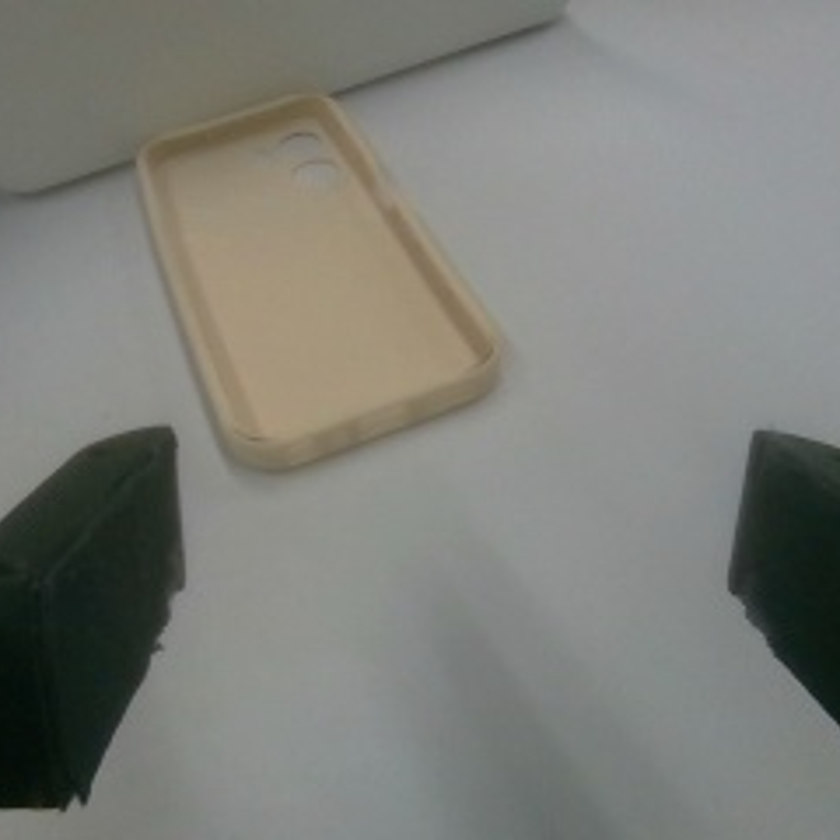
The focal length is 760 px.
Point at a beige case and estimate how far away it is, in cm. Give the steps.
Location: (341, 330)
Endpoints: (178, 321), (421, 230)
Apparent size = √((421 - 178)² + (321 - 230)²) = 259 px
Physical size ≈ 8.5 cm
Distance = focal length · physical size / apparent size = 760 · 8.5 / 259 = 24.9 cm
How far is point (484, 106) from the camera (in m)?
0.30
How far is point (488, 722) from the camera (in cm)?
16.1
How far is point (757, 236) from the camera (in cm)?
24.6
